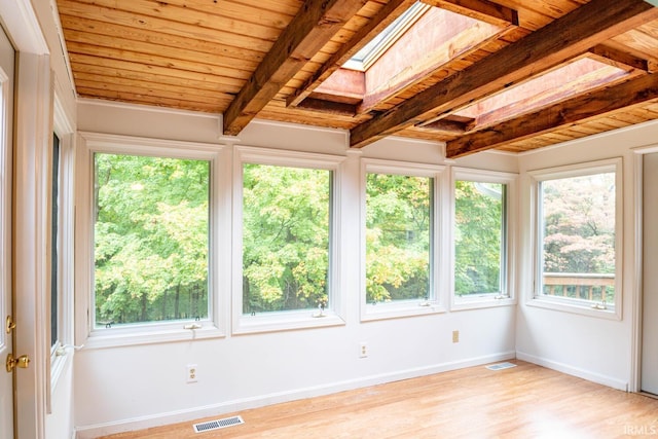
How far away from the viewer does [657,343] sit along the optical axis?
3.40 m

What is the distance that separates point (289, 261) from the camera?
342 cm

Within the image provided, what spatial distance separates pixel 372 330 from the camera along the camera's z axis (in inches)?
144

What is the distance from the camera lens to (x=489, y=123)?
10.2ft

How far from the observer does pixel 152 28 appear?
5.90 ft

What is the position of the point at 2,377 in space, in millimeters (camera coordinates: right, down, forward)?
(-1039, 504, 1313)

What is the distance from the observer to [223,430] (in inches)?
111

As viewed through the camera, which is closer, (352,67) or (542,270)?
(352,67)

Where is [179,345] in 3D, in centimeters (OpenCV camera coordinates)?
(-108, 91, 298)

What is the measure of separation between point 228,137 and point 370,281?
1.75m

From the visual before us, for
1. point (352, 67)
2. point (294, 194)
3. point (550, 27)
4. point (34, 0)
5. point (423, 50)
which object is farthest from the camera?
point (294, 194)

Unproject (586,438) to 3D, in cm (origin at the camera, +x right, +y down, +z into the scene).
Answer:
(169, 144, 271)

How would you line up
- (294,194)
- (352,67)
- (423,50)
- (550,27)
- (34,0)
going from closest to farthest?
1. (34,0)
2. (550,27)
3. (423,50)
4. (352,67)
5. (294,194)

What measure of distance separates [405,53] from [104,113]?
2011 mm

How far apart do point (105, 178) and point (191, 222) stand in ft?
2.13

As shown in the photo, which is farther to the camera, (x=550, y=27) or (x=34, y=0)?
(x=550, y=27)

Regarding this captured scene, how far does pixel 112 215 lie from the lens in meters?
2.88

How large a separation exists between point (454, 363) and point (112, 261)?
3203 millimetres

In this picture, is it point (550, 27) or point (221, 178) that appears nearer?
point (550, 27)

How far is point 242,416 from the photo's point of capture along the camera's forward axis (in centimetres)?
303

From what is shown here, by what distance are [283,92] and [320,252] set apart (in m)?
1.44

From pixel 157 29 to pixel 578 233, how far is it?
156 inches

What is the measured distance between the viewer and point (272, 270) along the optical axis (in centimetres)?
336
